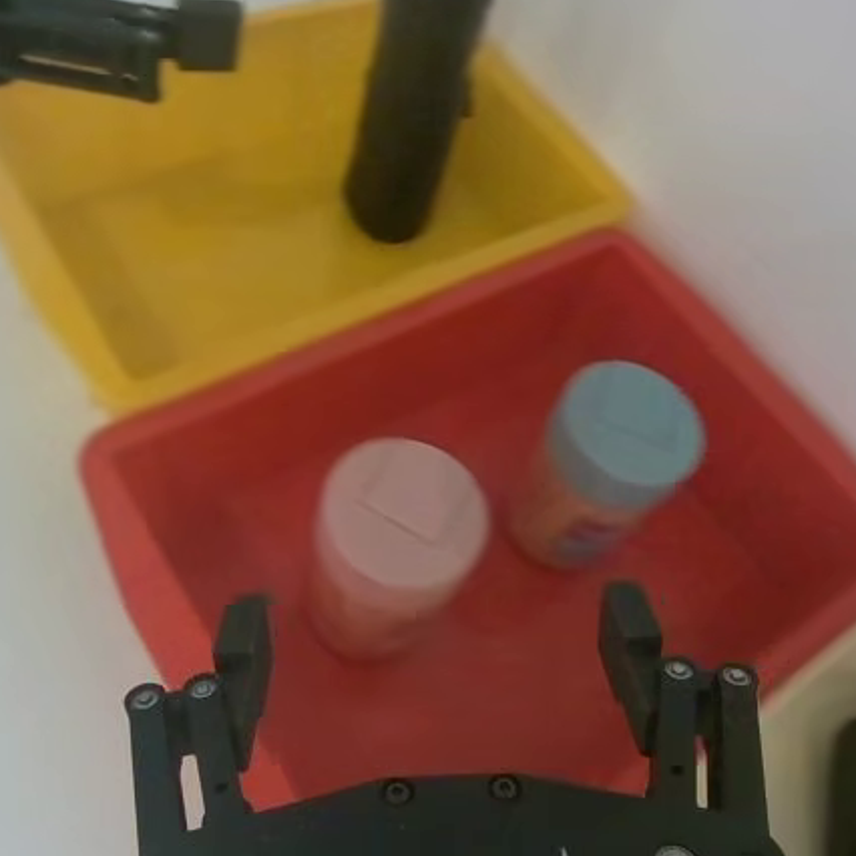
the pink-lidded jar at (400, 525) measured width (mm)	47
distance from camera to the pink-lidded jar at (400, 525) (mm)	230
